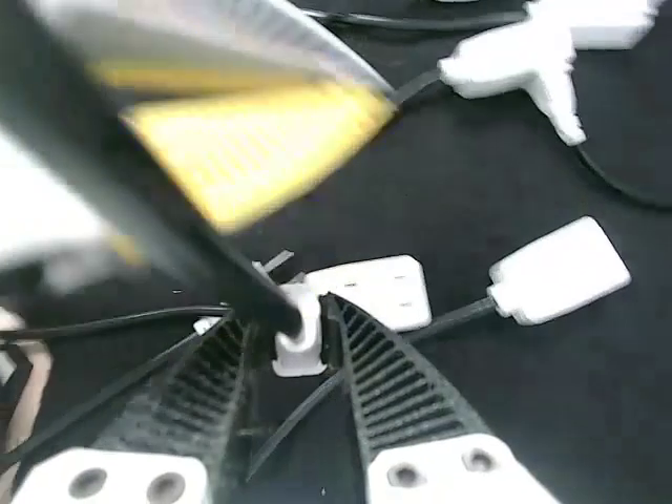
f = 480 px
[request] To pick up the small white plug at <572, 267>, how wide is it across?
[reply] 32 millimeters
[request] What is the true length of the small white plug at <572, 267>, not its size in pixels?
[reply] 55 millimeters
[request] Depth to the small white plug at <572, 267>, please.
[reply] 203 millimeters
